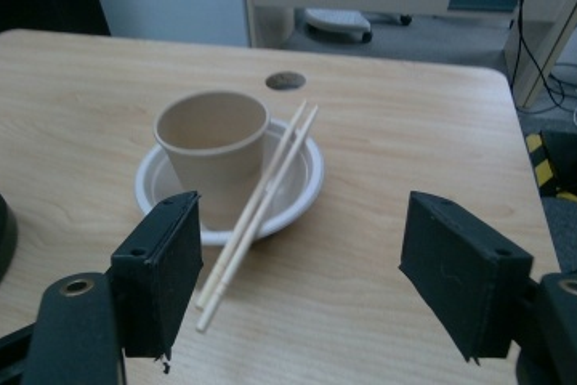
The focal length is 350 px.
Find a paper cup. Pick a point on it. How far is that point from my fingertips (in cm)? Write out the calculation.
Where the fingertips would meet: pixel (300, 212), depth ≈ 11.2 cm
Paper cup: pixel (210, 125), depth ≈ 26.0 cm
Ahead = object depth − fingertip depth = 26.0 − 11.2 = 14.8 cm
Right of the fingertips ≈ -5.5 cm
Down from the fingertips ≈ -5.6 cm
Total distance = √(ahead² + right² + down²) = √(14.8² + (-5.5)² + (-5.6)²) = 16.8 cm
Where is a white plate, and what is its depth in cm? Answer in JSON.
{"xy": [157, 183], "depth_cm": 27.3}
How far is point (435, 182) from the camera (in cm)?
29.4
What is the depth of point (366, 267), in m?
0.241
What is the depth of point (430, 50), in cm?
180.3
